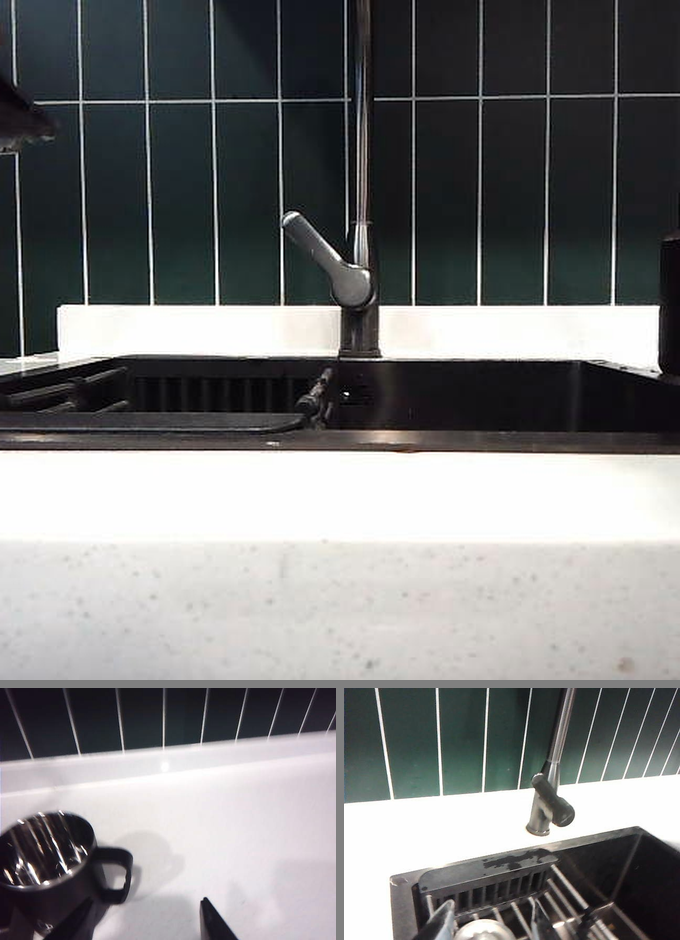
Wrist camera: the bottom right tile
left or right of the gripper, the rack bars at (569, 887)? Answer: Right.
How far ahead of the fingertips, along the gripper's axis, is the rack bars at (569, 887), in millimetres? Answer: Roughly 190 mm.
